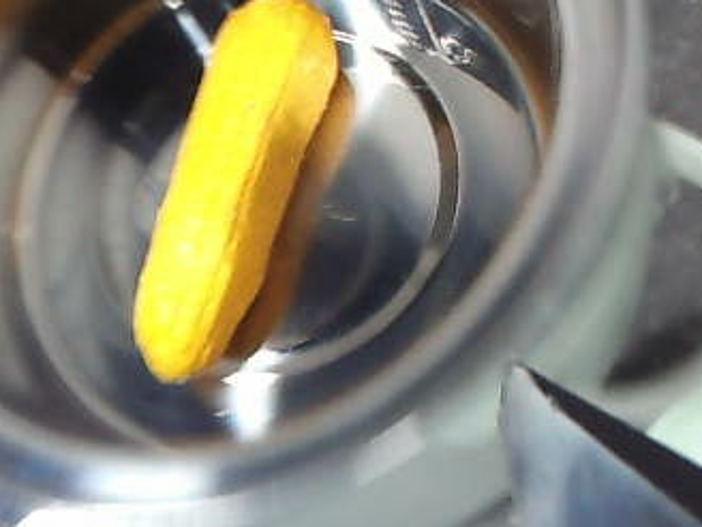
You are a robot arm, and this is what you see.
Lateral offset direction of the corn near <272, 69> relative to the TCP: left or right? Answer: Right for the corn near <272, 69>.
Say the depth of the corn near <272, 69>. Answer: It's roughly 30.0 cm from the lens.
